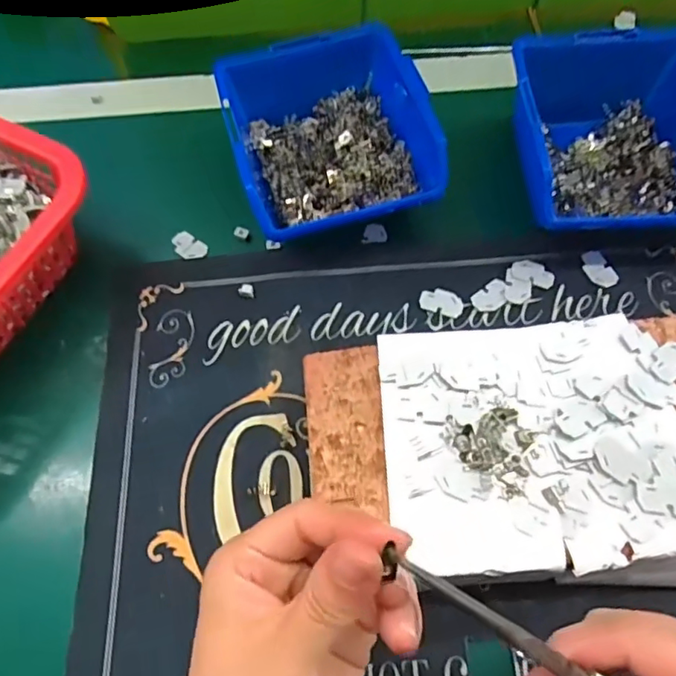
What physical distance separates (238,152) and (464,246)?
6.10 inches

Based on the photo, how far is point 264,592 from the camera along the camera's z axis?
19.0 cm

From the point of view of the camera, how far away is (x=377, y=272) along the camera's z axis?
35.0cm

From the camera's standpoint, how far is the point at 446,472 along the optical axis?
24.8 centimetres

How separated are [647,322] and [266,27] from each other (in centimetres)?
40.9

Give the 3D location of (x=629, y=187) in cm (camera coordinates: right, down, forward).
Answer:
(18.9, -9.8, 35.4)

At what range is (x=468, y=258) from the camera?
1.161 ft

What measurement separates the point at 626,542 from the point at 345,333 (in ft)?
0.59

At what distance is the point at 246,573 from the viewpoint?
19.3cm

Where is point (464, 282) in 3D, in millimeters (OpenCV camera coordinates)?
(79, -35, 341)

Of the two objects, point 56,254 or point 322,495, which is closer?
point 322,495

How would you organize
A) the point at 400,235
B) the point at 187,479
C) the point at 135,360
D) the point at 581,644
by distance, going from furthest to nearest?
1. the point at 400,235
2. the point at 135,360
3. the point at 187,479
4. the point at 581,644

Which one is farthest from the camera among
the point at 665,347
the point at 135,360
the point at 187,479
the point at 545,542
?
the point at 135,360

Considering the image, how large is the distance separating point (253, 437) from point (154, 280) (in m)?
0.13

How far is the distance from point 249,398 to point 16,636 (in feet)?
0.61

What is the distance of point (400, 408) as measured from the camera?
261 mm

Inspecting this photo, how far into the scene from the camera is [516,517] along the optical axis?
9.42 inches

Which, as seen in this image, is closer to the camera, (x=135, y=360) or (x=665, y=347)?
(x=665, y=347)

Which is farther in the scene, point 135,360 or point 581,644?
point 135,360

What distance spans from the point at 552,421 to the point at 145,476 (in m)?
0.21

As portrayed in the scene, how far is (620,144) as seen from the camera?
373 mm

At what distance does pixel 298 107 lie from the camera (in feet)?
1.29

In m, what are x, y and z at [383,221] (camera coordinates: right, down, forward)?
(0.031, -0.079, 0.369)
